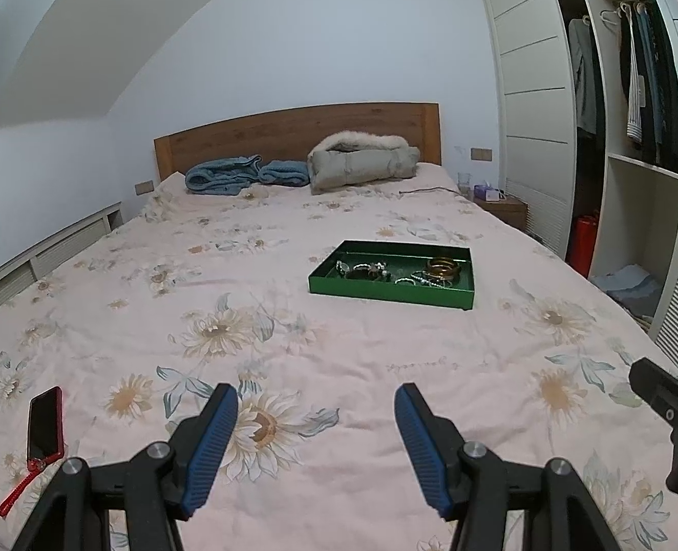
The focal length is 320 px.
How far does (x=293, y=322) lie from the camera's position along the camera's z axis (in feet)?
1.615

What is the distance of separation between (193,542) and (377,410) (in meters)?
0.238

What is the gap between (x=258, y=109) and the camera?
5.758 ft

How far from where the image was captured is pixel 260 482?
242 millimetres

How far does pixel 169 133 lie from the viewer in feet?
5.819

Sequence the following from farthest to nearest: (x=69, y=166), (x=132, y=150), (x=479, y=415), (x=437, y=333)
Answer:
(x=132, y=150) > (x=69, y=166) > (x=437, y=333) > (x=479, y=415)

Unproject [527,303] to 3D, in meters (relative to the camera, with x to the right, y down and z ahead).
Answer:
(0.335, 0.043, 0.486)

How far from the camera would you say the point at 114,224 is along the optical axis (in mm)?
1931

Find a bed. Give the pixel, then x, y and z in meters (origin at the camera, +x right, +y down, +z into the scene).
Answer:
[373,472], at (0.035, 0.182, 0.251)

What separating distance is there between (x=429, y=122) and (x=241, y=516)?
2.054 metres

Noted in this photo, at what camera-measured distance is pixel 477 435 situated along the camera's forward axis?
10.81 inches

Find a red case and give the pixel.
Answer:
(46, 426)

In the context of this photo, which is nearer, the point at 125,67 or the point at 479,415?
the point at 479,415

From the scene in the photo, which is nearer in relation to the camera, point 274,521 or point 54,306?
point 274,521

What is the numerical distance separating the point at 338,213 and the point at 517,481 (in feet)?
3.595

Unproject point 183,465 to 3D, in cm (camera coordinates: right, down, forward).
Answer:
(-3.9, 4.8, 6.2)

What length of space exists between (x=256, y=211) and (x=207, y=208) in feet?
1.200

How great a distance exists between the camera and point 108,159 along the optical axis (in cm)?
176.6

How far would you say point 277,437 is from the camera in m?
0.292
